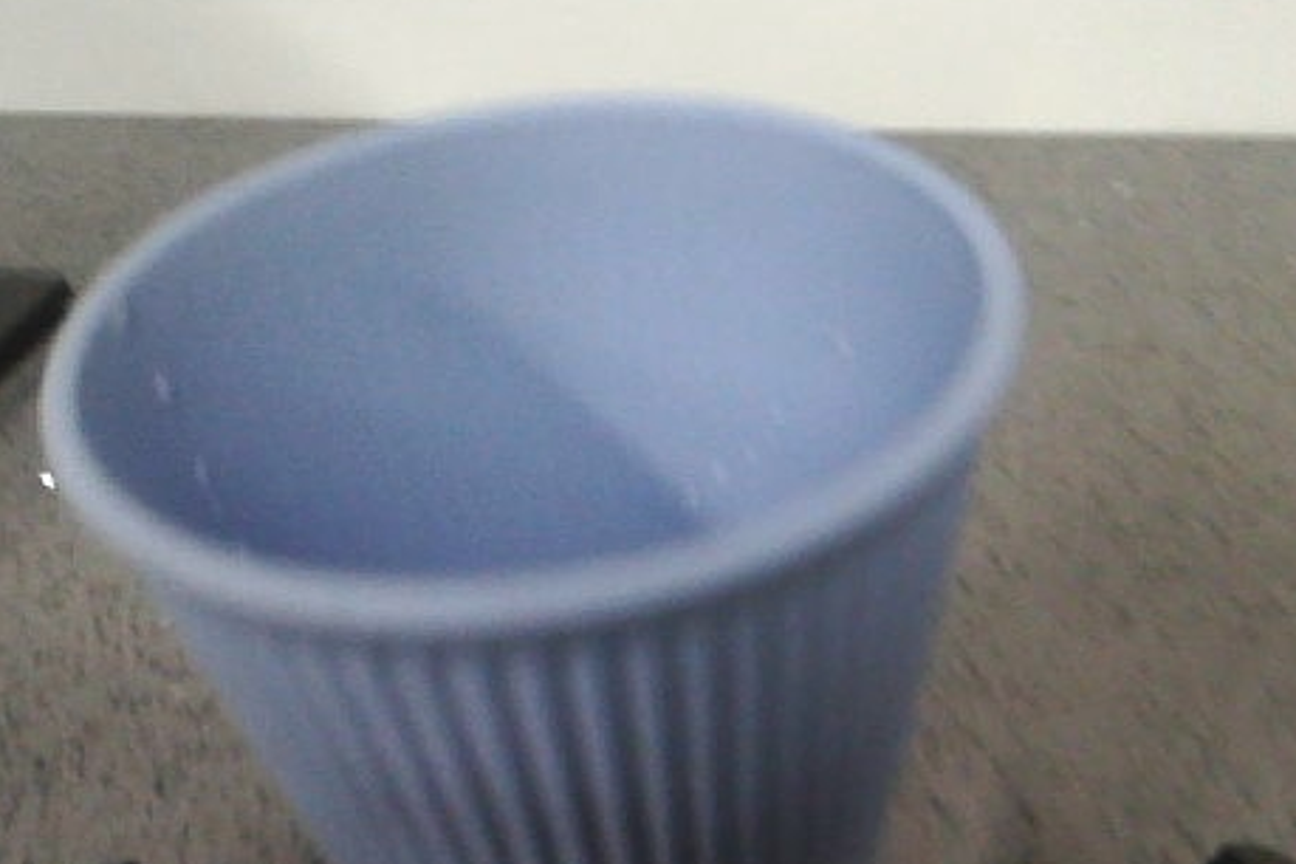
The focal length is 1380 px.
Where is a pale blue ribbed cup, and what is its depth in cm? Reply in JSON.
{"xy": [532, 441], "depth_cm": 16.5}
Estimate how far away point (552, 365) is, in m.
0.161
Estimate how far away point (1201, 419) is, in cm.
27.5
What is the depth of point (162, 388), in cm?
12.9
